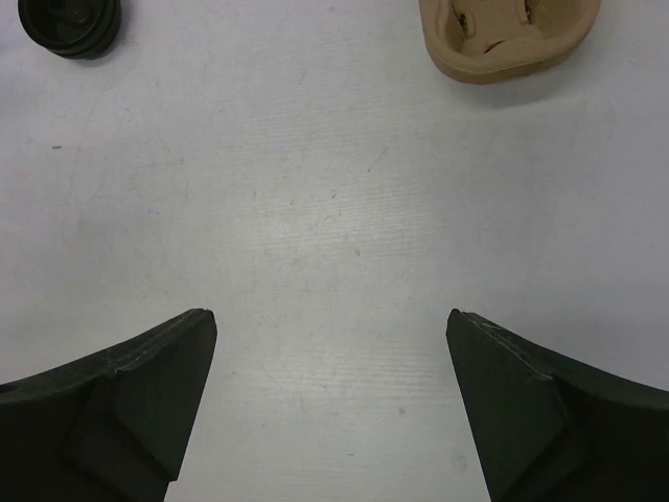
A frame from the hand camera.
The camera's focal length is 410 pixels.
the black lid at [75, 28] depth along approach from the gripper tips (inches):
13.1
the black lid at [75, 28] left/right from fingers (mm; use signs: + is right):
-244
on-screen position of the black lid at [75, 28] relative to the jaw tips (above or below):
above
